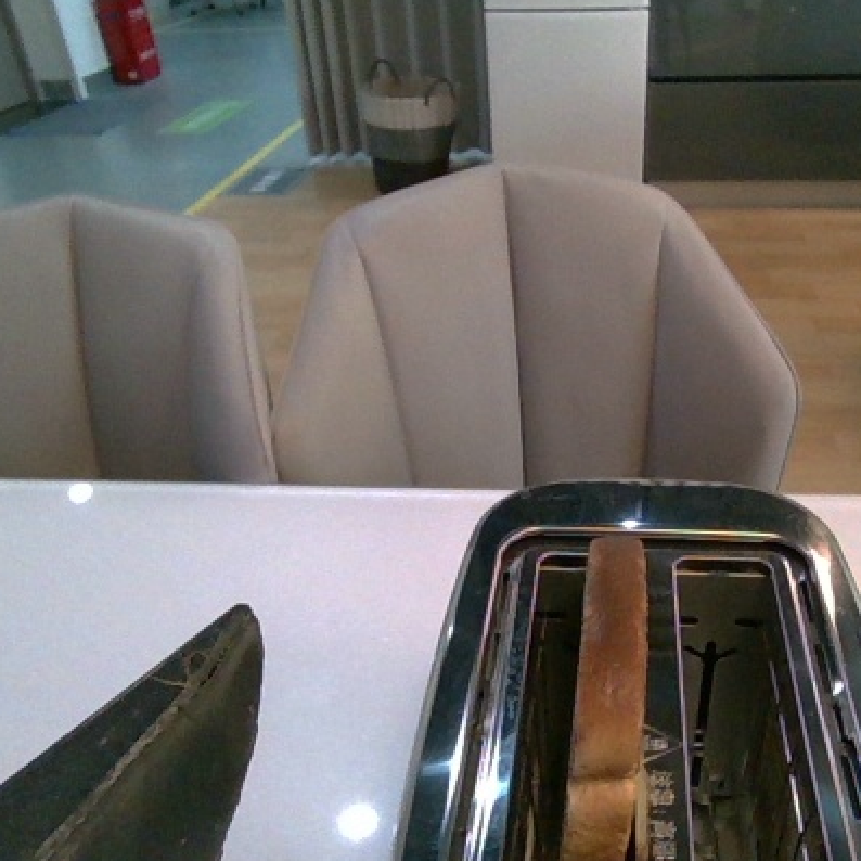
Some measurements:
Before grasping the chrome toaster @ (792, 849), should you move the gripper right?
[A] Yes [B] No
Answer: [A]
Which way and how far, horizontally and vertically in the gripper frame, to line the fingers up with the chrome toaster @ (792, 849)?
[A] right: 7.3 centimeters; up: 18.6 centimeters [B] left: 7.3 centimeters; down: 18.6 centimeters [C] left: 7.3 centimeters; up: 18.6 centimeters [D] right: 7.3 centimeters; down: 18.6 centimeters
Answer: [D]
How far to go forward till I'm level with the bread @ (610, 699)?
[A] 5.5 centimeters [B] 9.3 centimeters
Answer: [B]
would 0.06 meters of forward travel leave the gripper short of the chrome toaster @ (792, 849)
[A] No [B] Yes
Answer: [B]
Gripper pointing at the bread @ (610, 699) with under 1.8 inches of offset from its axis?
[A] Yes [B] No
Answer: [B]
